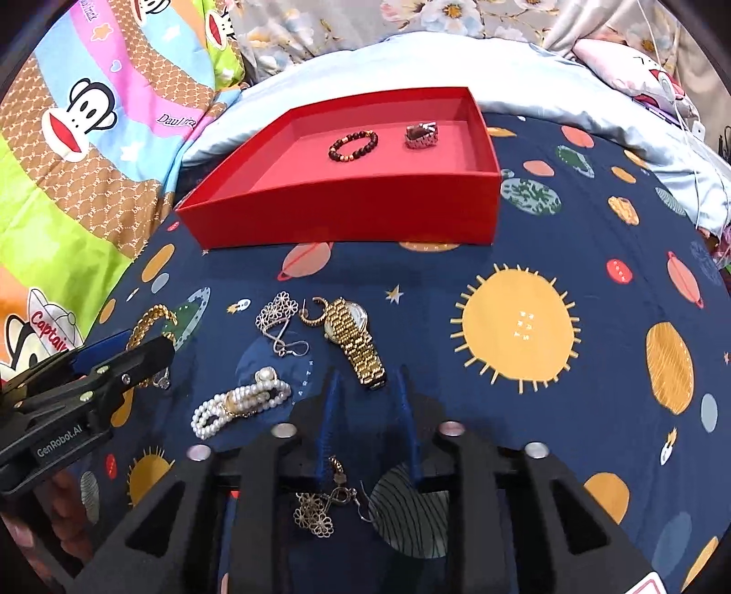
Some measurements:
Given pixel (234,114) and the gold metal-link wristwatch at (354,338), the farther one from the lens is pixel (234,114).
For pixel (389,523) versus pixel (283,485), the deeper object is pixel (389,523).
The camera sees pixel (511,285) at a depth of 14.1 centimeters.
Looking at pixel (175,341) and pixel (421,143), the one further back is pixel (421,143).
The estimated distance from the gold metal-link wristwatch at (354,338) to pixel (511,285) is 9.0 centimeters.
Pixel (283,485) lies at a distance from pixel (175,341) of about 16.4 centimeters.
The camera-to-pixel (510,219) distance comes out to 17.0 centimeters.
